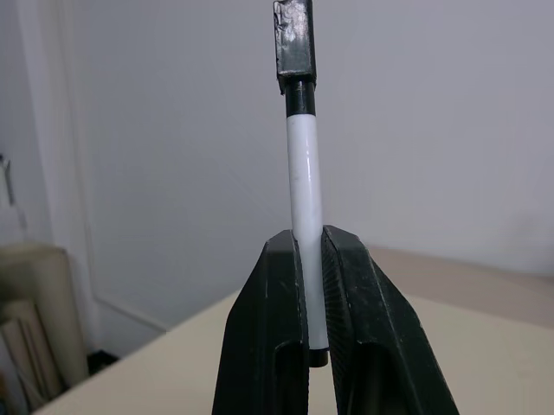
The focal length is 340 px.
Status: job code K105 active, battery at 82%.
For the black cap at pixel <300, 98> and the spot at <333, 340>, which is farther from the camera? black cap at pixel <300, 98>
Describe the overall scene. A dark gripper holds a slim object upright in front of a pale, light-coloured surface. Behind it is a plain whitish wall, and some blurry beige items stand off to the left.
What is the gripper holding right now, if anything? It is holding a white marker-like stick with black ends.
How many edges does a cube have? A cube has twelve edges.
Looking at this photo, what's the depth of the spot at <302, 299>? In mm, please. 67
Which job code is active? Job code K105.
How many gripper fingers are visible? Two gripper fingers are visible.
